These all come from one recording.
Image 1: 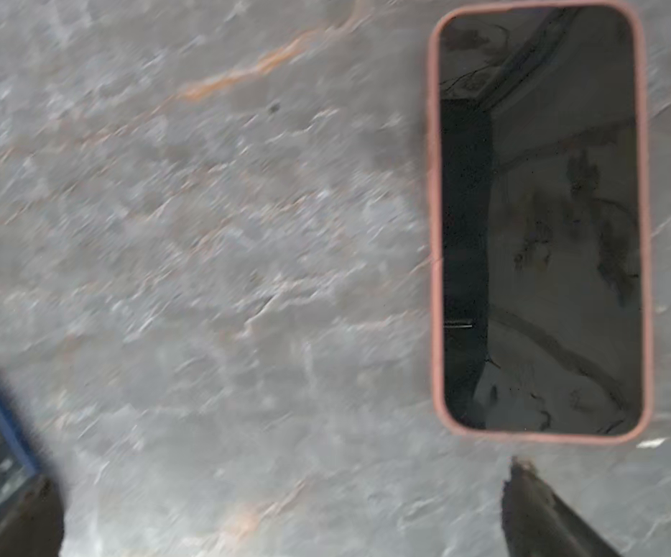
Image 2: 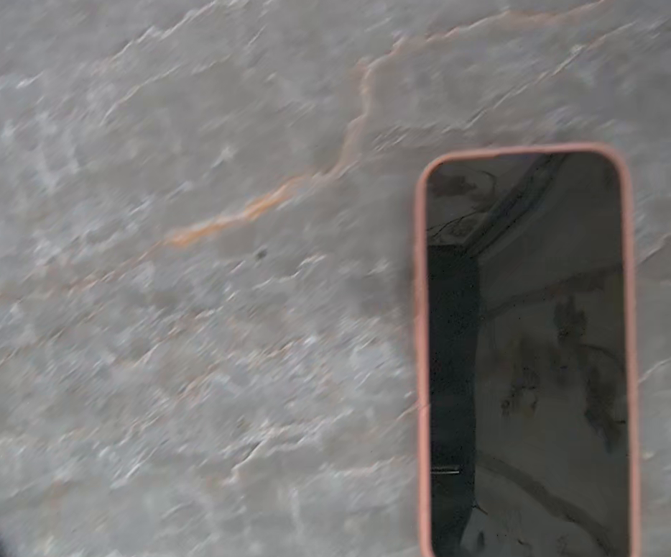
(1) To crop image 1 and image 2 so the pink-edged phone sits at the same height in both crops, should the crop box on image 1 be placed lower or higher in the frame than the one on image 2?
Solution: higher
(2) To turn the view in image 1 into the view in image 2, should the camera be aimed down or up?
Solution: up
